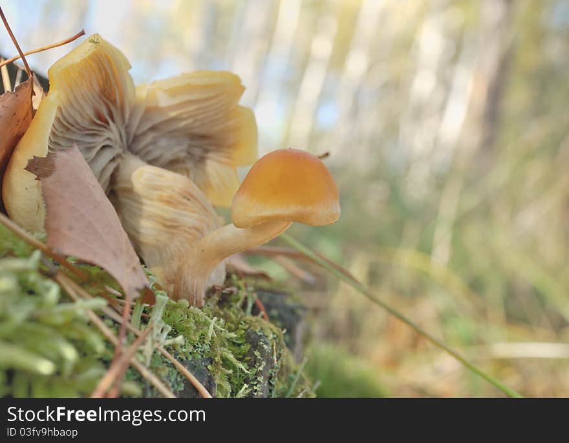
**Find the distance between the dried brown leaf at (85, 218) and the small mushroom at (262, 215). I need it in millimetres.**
34

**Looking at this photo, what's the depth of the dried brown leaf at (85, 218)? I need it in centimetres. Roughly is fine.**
12

